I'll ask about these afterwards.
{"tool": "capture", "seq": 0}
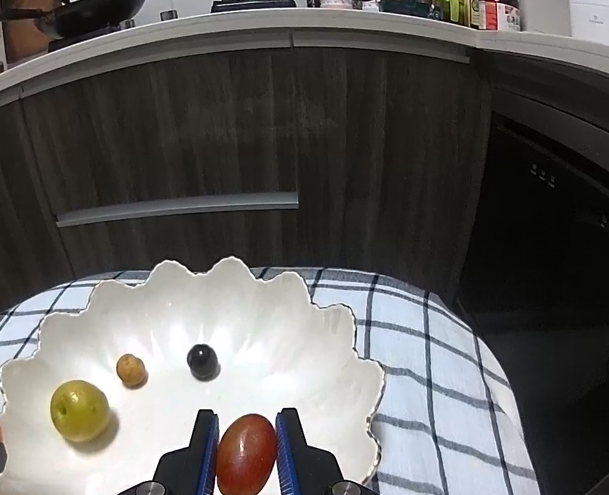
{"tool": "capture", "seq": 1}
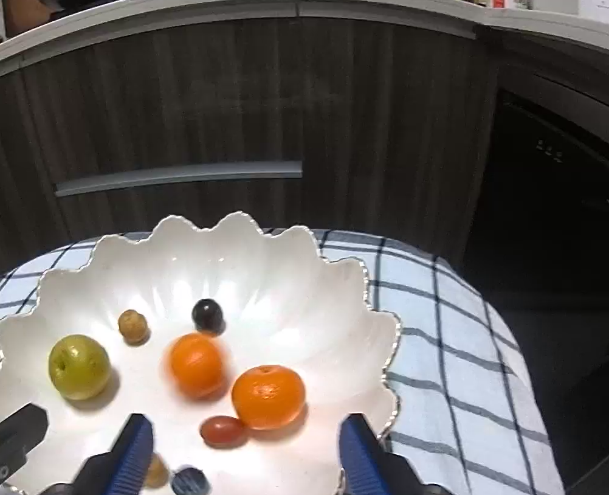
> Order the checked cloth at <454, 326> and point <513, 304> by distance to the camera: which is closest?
the checked cloth at <454, 326>
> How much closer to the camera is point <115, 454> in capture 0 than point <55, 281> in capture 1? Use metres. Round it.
0.04 m
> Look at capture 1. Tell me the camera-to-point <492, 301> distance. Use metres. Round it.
0.74 m
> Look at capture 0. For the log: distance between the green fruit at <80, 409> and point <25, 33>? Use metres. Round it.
1.45 m
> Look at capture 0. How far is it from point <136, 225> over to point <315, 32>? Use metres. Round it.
0.57 m
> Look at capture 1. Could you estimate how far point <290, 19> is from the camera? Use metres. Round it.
0.62 m
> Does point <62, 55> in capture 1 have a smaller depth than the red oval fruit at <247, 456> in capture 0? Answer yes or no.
no
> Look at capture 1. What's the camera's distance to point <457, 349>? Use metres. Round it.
0.29 m
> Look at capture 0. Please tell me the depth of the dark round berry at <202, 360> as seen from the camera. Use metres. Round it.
0.29 m
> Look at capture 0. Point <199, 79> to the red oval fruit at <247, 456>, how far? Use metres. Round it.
0.72 m
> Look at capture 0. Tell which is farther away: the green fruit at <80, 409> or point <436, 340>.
point <436, 340>
